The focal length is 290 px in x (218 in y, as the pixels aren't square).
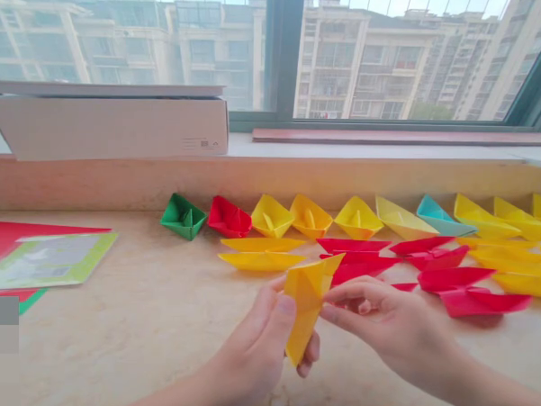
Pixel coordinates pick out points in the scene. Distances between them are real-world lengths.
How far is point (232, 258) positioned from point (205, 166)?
253 millimetres

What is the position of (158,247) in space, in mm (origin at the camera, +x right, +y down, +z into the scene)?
(-192, 101, 486)

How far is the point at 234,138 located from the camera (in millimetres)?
648

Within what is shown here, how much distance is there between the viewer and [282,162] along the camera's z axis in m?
0.57

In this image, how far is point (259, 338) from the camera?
227mm

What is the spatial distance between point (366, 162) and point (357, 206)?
122 millimetres

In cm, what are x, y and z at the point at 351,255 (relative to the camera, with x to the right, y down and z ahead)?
(12.8, 11.1, 45.6)

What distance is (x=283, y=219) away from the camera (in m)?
0.55

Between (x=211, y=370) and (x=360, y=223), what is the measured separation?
16.39 inches

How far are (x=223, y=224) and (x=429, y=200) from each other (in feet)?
1.45

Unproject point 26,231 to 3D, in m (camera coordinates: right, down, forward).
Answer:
(-0.446, 0.070, 0.515)

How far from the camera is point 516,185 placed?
646 mm

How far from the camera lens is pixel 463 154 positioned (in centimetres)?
60.4

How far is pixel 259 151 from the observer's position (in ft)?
1.89

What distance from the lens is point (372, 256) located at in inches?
18.04

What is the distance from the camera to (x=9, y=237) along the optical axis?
0.49 meters
